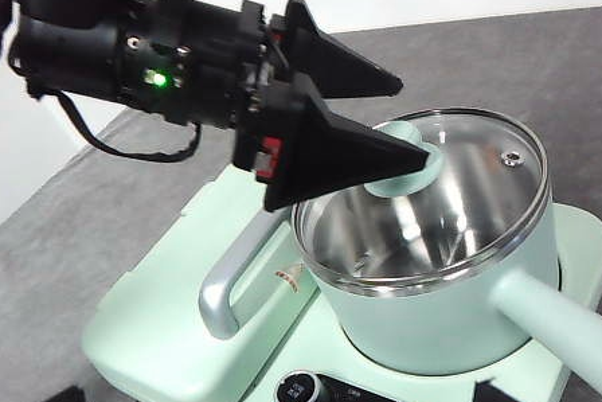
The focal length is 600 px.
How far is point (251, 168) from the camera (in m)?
0.324
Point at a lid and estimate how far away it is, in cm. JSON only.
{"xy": [340, 248], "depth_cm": 41.3}
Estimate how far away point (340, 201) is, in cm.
41.8
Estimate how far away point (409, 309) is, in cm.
34.3
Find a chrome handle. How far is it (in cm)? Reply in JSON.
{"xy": [215, 295], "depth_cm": 42.2}
